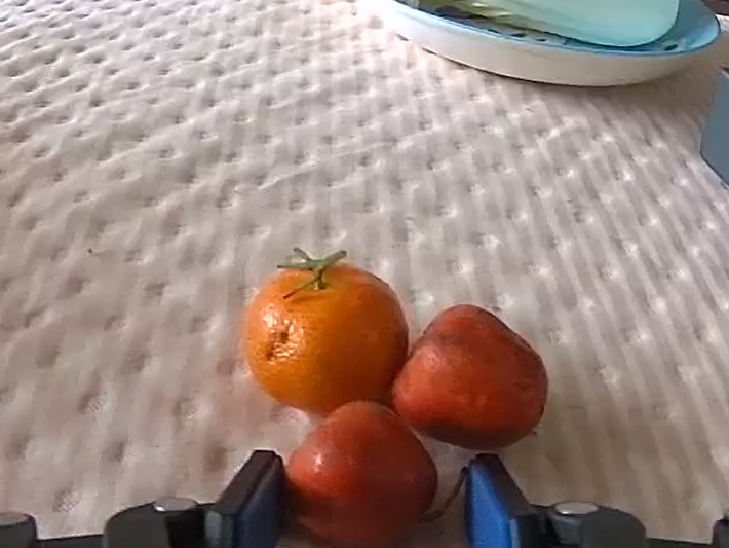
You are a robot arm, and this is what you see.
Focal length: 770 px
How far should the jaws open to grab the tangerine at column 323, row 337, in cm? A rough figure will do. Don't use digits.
Four centimetres
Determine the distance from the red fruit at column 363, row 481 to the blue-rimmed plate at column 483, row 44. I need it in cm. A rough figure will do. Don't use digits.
Twenty-four centimetres
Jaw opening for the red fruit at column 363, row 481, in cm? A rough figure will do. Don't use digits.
Three centimetres
